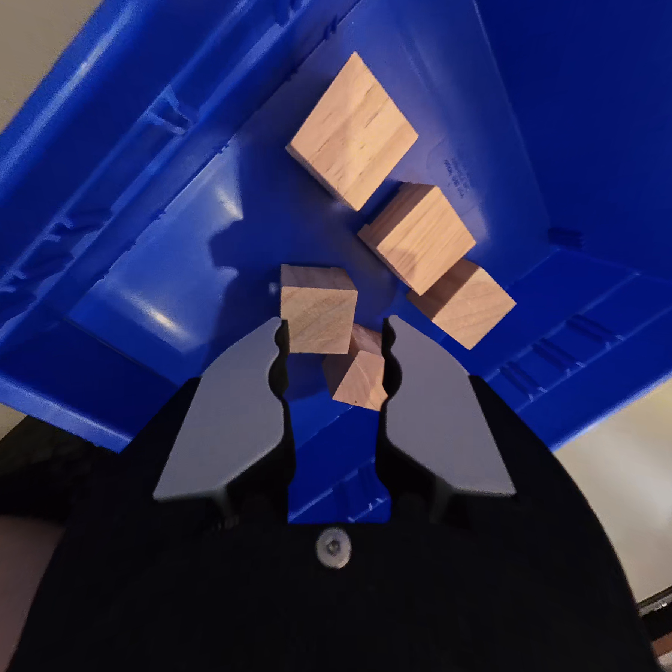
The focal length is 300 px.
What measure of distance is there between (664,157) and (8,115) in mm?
276

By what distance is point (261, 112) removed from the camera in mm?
143

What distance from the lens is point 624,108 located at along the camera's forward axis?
123 mm

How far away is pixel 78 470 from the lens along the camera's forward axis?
20.4 cm

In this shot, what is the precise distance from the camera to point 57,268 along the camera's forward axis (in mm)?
110

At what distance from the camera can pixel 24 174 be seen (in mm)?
64

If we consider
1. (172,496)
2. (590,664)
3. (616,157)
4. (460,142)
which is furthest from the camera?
(460,142)

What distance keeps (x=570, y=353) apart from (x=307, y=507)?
7.73 inches

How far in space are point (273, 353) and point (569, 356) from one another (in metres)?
0.166

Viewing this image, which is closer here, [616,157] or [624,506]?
[616,157]

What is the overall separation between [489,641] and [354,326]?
167 millimetres

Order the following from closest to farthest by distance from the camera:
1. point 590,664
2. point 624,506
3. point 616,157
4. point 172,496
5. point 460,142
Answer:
point 590,664, point 172,496, point 616,157, point 460,142, point 624,506

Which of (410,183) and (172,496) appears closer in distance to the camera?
(172,496)

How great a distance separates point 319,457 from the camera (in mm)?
235

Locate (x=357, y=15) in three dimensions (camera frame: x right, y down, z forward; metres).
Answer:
(0.009, -0.141, 0.133)

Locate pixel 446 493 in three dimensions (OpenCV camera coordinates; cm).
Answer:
(2.3, 3.3, 6.3)

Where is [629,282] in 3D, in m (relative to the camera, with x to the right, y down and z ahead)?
(0.168, -0.031, 0.172)

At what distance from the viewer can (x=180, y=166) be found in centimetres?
12.4

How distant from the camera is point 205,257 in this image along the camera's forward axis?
0.170 metres

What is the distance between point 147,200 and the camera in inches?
4.97

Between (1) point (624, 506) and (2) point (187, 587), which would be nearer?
(2) point (187, 587)

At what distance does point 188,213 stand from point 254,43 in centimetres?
8.6
